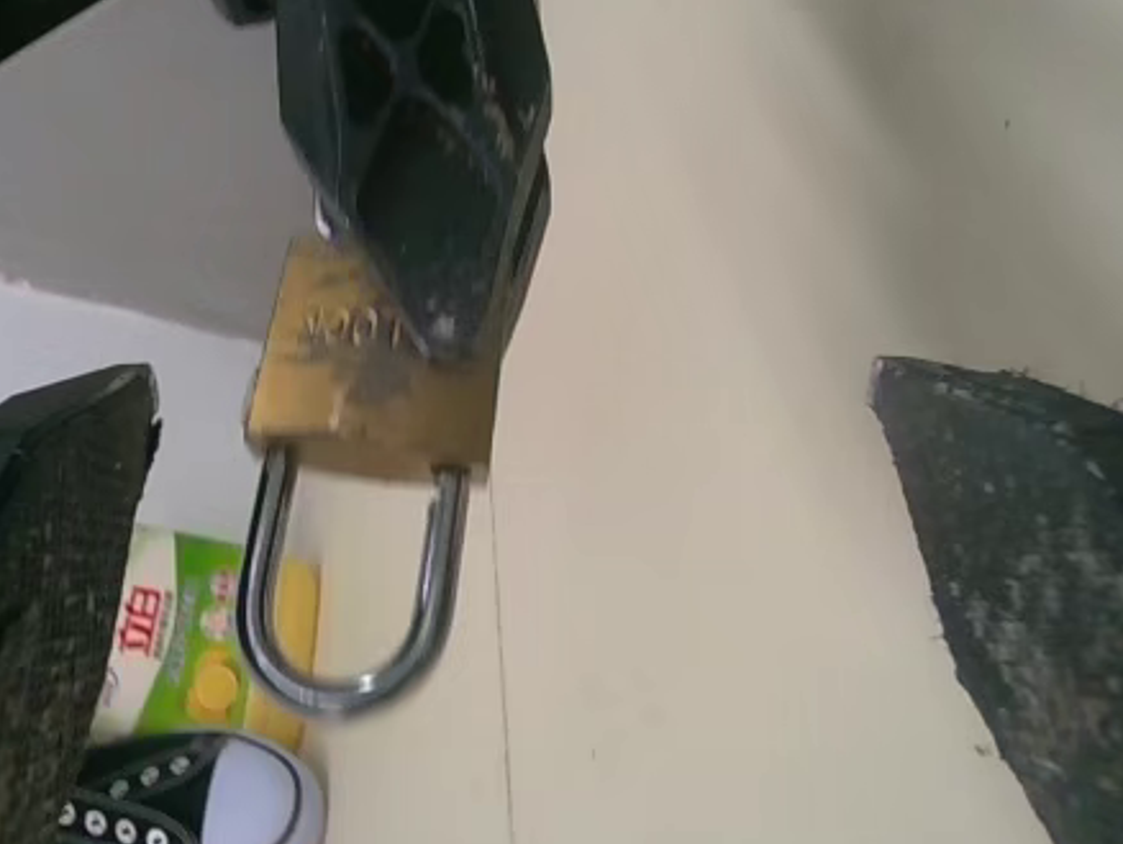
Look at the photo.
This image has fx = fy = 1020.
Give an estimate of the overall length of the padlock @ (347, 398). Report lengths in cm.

3.8 centimetres.

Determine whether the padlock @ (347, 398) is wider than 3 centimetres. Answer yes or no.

no

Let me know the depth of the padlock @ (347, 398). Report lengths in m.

It's roughly 0.094 metres from the lens.

